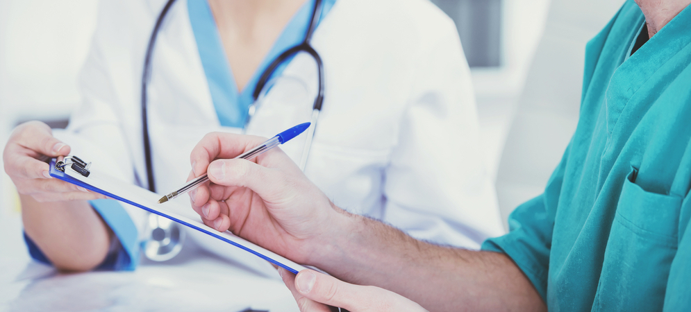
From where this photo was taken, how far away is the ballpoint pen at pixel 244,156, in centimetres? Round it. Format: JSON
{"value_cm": 51}

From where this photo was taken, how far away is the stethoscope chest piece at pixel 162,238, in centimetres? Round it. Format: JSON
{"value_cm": 73}

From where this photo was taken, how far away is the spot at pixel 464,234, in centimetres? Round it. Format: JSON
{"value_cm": 75}

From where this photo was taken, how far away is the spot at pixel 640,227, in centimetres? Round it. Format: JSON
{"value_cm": 42}

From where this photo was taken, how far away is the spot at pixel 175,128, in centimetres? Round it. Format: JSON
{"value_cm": 76}

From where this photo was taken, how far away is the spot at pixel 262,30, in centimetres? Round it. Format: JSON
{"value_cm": 78}

